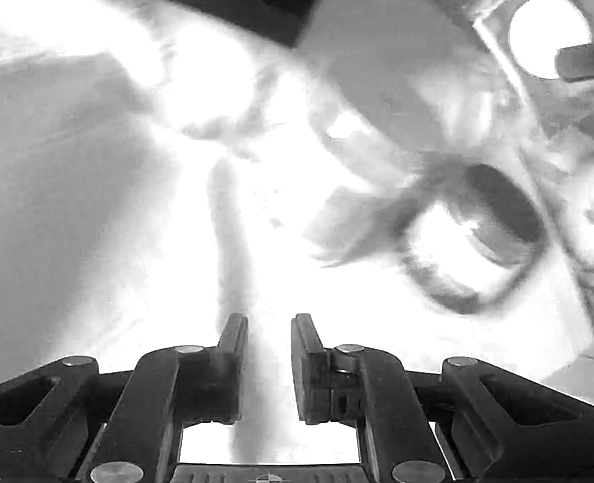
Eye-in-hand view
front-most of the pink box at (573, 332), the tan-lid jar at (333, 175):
tan-lid jar
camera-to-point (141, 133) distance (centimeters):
29
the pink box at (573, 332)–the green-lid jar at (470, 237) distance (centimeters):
11
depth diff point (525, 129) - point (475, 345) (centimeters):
16
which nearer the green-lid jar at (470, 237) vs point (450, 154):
green-lid jar at (470, 237)
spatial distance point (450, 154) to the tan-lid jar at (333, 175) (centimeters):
22
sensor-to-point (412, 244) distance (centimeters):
32
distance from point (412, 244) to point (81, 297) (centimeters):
20
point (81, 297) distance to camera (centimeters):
22
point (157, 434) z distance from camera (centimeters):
7
